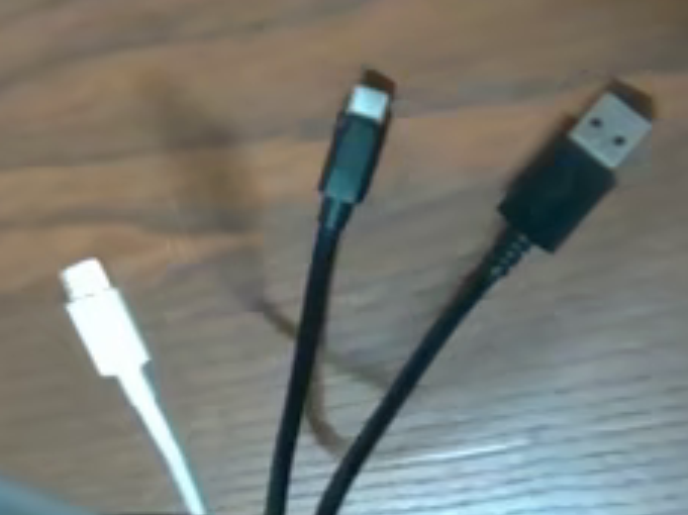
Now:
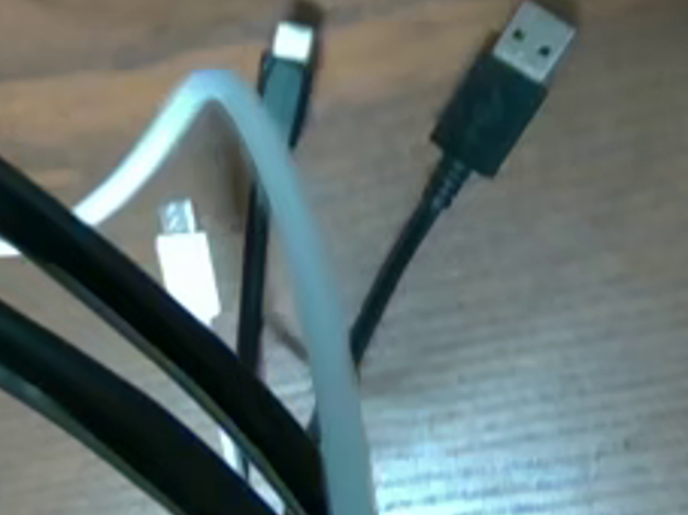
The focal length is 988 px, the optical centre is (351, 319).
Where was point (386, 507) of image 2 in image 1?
out of view
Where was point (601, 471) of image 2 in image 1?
out of view
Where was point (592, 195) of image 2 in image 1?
out of view
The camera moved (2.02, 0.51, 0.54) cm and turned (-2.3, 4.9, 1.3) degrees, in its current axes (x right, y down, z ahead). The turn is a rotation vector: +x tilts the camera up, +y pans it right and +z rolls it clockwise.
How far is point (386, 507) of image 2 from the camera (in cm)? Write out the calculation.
In image 1: out of view, so can't triangulate
Depth by eye ~ 22.3 cm
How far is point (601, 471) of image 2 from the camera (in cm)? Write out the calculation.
In image 1: out of view, so can't triangulate
Depth by eye ~ 21.1 cm
